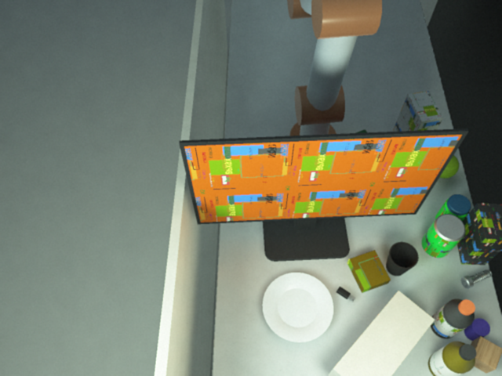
which is nearer, the bottle at pixel (452, 318) or point (250, 125)
bottle at pixel (452, 318)
which is nearer, point (206, 295) or the plate at pixel (297, 307)
plate at pixel (297, 307)
Quick check: how far is the bolt at pixel (474, 278) from the can at pixel (443, 236)? (in cm) Number only.
14.5
